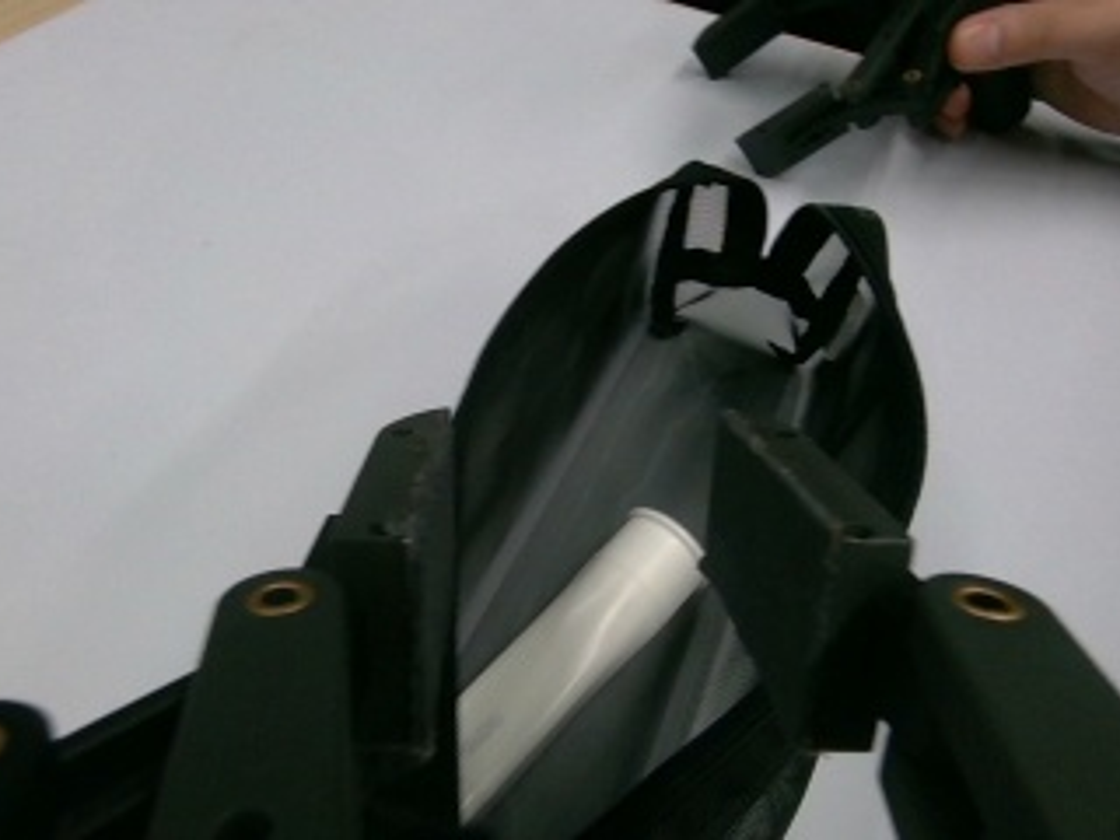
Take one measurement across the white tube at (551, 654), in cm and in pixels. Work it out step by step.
Physical size ≈ 2.1 cm
Opposite edges: (526, 630), (592, 692)
Size in the image = √((592 - 526)² + (692 - 630)²) = 91 px
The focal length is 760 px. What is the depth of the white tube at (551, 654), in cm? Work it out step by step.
Depth = focal length × physical size / size in the image = 760 × 2.1 / 91 = 17.5 cm
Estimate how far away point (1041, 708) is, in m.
0.06
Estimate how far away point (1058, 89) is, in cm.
32.6
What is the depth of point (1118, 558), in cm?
22.2
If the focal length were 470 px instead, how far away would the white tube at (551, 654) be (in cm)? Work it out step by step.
Depth = focal length × physical size / size in the image = 470 × 2.1 / 91 = 10.8 cm
